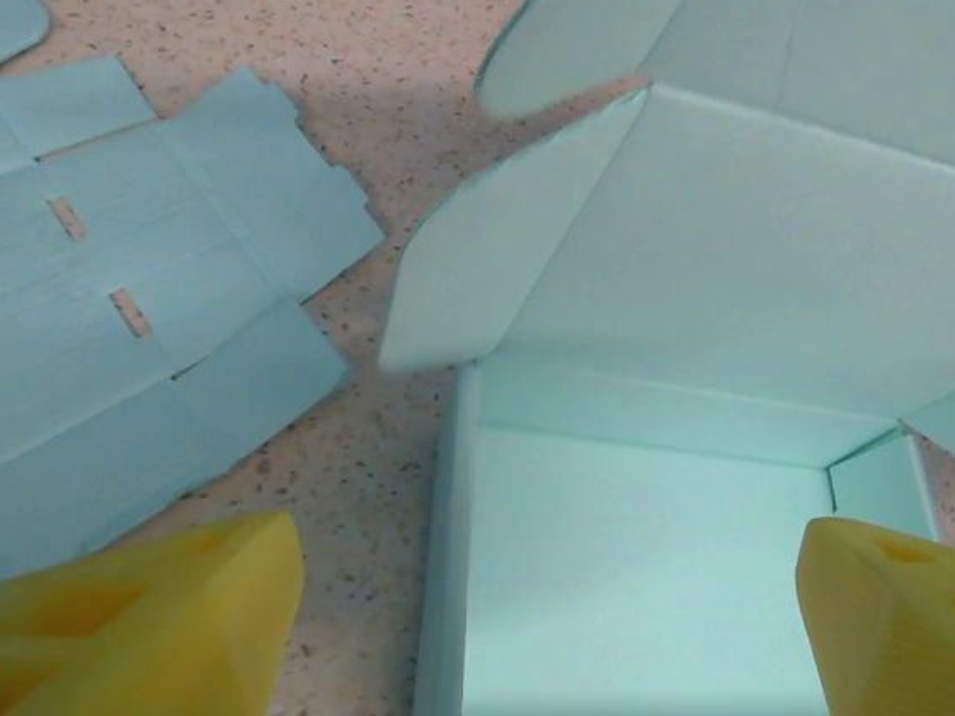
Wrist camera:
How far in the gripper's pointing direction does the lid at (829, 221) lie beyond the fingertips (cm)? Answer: 6.5 cm
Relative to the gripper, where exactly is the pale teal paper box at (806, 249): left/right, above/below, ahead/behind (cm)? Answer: right by 5.6 cm; up by 1.8 cm; forward by 6.9 cm
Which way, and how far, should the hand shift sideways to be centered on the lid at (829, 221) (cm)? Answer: right by 5.8 cm
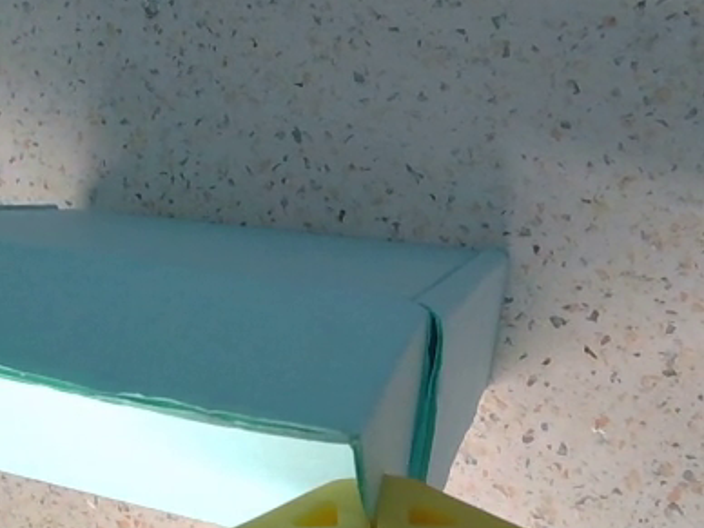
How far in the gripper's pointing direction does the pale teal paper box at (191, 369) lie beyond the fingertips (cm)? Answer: 1.2 cm
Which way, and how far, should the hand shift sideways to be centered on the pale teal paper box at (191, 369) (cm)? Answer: left by 2.5 cm
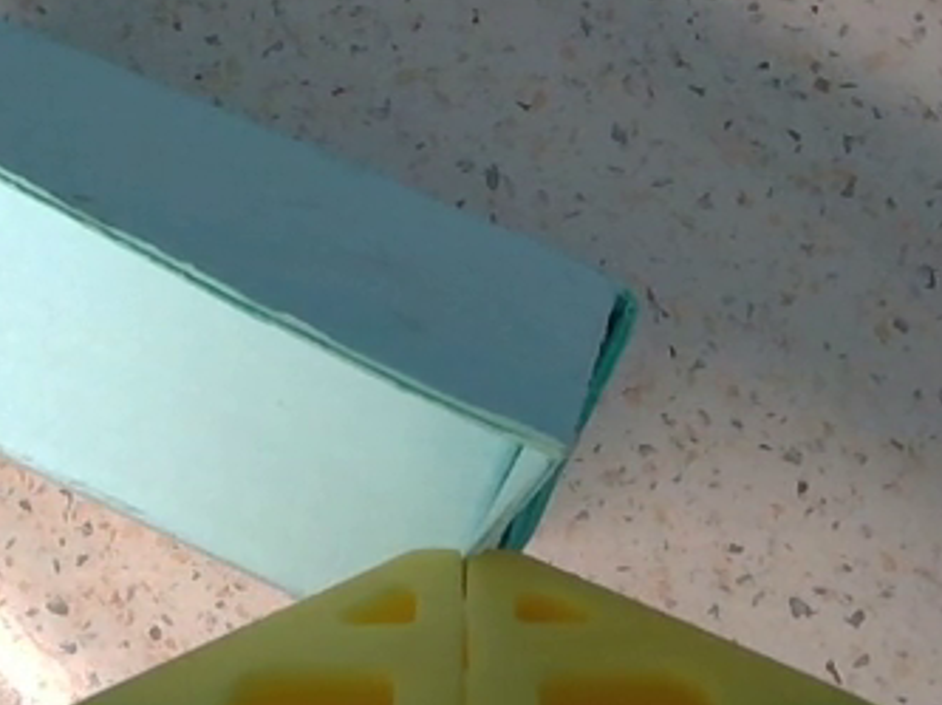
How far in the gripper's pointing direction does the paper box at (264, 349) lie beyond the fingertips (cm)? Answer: 1.8 cm
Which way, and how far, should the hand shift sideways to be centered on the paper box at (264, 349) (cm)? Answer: left by 1.8 cm
